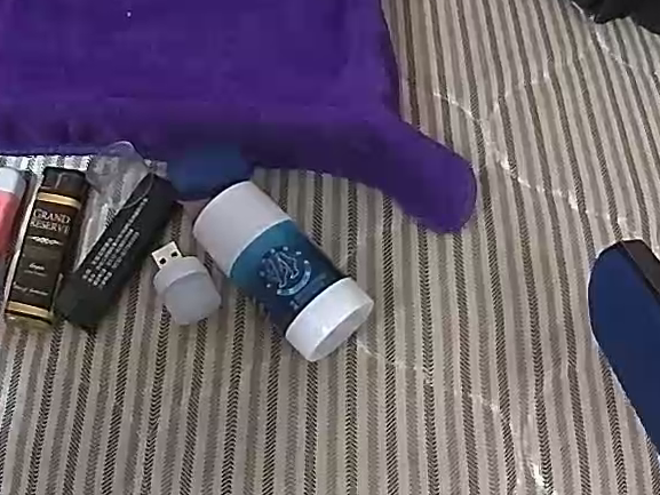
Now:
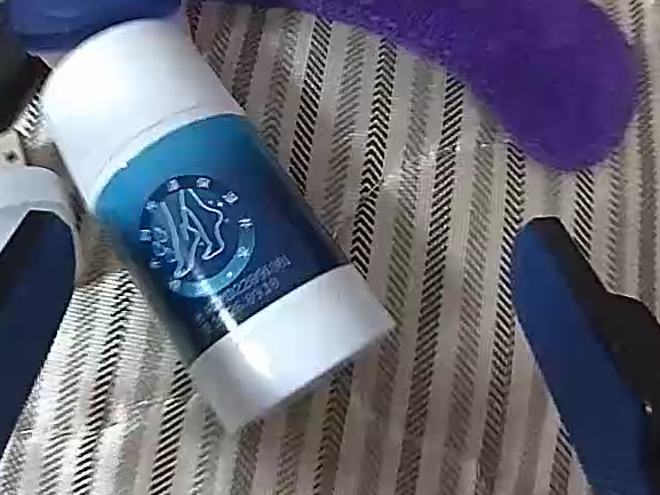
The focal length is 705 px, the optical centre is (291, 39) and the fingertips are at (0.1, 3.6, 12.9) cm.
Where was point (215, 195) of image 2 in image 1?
[292, 252]
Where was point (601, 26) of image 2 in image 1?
[459, 165]
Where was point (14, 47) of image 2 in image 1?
[165, 199]
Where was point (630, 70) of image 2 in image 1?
[476, 184]
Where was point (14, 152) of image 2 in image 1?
[175, 251]
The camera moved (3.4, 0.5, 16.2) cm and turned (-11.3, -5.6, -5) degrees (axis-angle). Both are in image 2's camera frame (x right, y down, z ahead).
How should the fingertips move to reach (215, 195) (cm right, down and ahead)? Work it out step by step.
Same point in image 1: (292, 252)
Lens distortion: small
Corrected for the turn = (292, 252) rotated by (11.3, 5.6, 5) degrees = (348, 110)
Disparity in x = 348 - 215 = 133 px
Pixels from centre = 348 - 291 = 57 px
Depth = (focal length * move right - pixels from centre * move ahead) / disparity = (705 * 3.4 - 57 * 16.2) / 133 = (2397 - 923.4) / 133 = 1473.6 / 133 = 11.1 cm
Right of the camera = (x - centre x) * depth / focal length = (215 - 291) * 11.1 / 705 = -1.2 cm
Down from the camera = (y - centre y) * depth / focal length = (195 - 39) * 11.1 / 705 = 2.5 cm
From the fingertips = (right, down, depth) - fingertips = (-1.2, 2.5, 11.1) - (0.1, 3.6, 12.9) = (-1.3, -1.1, -1.8) cm
Between the fingers? maybe
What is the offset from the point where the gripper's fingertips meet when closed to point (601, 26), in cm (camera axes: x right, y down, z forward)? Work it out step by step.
Same point in image 1: (459, 165)
Lens distortion: too large to triangulate
Depth ~ 13.8 cm
Right of the camera ~ 6.5 cm
Down from the camera ~ -0.3 cm
From the fingertips = (right, down, depth) - fingertips = (6.5, -0.3, 13.8) - (0.1, 3.6, 12.9) = (6.4, -3.9, 0.9) cm
Between the fingers? no
